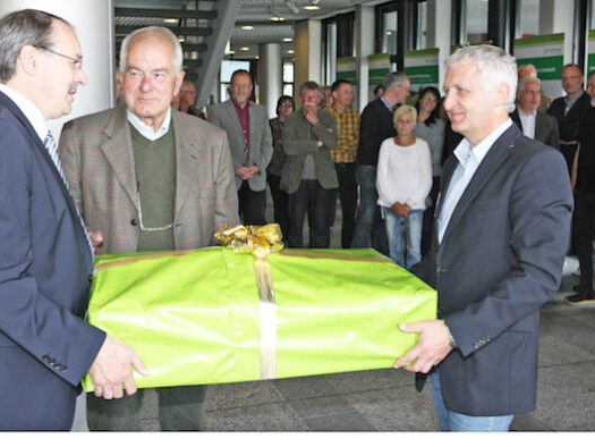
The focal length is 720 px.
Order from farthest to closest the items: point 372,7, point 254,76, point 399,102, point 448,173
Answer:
point 254,76 > point 372,7 > point 399,102 > point 448,173

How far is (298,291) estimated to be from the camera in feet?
5.17

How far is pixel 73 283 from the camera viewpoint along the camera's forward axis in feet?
5.06

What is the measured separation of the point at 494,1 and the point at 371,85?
237 inches

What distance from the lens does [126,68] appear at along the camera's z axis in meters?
2.19

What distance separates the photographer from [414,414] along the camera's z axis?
3453 mm

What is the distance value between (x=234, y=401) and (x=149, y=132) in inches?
69.3

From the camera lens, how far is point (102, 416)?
89.5 inches

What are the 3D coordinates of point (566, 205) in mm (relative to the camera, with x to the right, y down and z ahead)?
(607, -40, 1651)

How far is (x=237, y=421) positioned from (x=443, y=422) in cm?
149

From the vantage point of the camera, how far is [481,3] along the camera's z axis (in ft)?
39.2

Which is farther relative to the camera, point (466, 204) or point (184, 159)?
point (184, 159)

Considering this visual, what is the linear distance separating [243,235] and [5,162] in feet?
1.96

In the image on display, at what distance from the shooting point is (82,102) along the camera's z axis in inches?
122

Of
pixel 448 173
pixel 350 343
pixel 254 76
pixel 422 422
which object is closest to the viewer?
pixel 350 343

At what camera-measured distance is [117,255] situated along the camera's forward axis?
191cm

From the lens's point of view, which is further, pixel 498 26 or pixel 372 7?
pixel 372 7

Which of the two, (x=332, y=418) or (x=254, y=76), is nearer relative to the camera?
(x=332, y=418)

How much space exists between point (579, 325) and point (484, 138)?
3.73 m

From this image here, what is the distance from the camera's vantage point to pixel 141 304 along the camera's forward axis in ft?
4.93

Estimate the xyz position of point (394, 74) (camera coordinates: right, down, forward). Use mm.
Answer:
(953, -1459, 7093)

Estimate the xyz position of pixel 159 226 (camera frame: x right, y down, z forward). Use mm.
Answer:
(-449, 9, 2330)

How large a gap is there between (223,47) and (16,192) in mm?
7973
